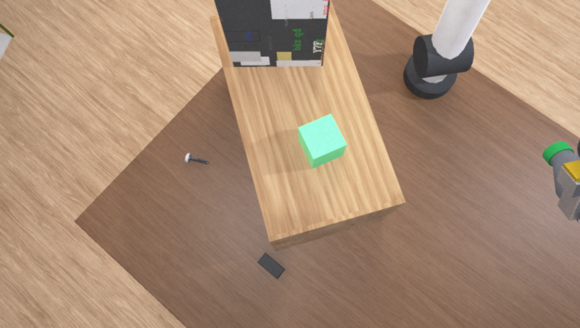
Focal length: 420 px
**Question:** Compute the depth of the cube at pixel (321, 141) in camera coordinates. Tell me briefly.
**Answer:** About 598 millimeters from the camera.

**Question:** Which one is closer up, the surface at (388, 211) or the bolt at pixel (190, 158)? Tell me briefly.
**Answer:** Should be the surface at (388, 211).

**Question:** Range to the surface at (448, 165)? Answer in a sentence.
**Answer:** The camera is 833 millimeters from the surface at (448, 165).

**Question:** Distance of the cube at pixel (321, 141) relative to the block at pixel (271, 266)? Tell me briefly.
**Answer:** Roughly 281 millimeters in a straight line.

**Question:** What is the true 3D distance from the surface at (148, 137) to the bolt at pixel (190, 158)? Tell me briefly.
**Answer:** roughly 784 millimeters

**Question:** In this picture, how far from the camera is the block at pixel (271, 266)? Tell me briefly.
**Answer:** Roughly 755 millimeters.

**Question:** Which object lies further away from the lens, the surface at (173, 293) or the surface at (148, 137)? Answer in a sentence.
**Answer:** The surface at (148, 137) is deeper.

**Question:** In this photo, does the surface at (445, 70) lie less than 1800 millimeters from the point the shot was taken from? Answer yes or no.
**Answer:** Yes

